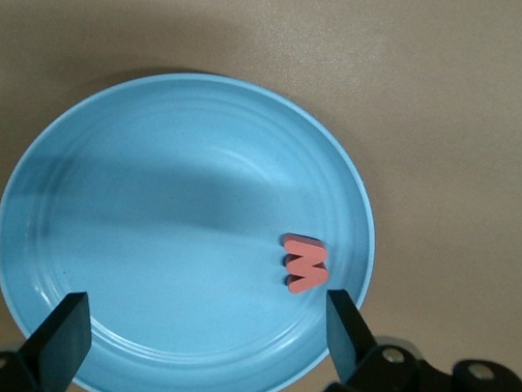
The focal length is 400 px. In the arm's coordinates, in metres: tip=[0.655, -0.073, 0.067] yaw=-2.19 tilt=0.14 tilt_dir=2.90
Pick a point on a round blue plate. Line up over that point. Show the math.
Round blue plate: pixel (160, 210)
Spot straight below the gripper: (208, 225)
Gap right in the picture ≈ -0.027 m
Gap up in the picture ≈ 0.010 m
Picture right, in the arm's axes = (cos(yaw), sin(yaw)) = (cos(-2.19), sin(-2.19)) = (-0.580, -0.814)
Picture up, in the arm's axes = (-sin(yaw), cos(yaw)) = (0.814, -0.580)
Move = gap right × picture right + gap up × picture up = -0.027 × (-0.580, -0.814) + 0.010 × (0.814, -0.580) = (0.024, 0.016) m
Target = tip + move = (0.655, -0.073) + (0.024, 0.016) = (0.679, -0.057) m
Length of the move = √(0.024² + 0.016²) = 0.029 m
Lined up already (within 0.02 m)? 0.029 ≥ 0.02, so no
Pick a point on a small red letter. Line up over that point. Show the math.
Small red letter: pixel (304, 263)
Spot straight below the gripper: (208, 225)
Gap right in the picture ≈ 0.054 m
Gap up in the picture ≈ -0.023 m
Picture right, in the arm's axes = (cos(yaw), sin(yaw)) = (cos(-2.19), sin(-2.19)) = (-0.580, -0.814)
Picture up, in the arm's axes = (-sin(yaw), cos(yaw)) = (0.814, -0.580)
Move = gap right × picture right + gap up × picture up = 0.054 × (-0.580, -0.814) + (-0.023) × (0.814, -0.580) = (-0.050, -0.031) m
Target = tip + move = (0.655, -0.073) + (-0.050, -0.031) = (0.605, -0.104) m
Length of the move = √((-0.050)² + (-0.031)²) = 0.059 m
Lined up already (within 0.02 m)? 0.059 ≥ 0.02, so no
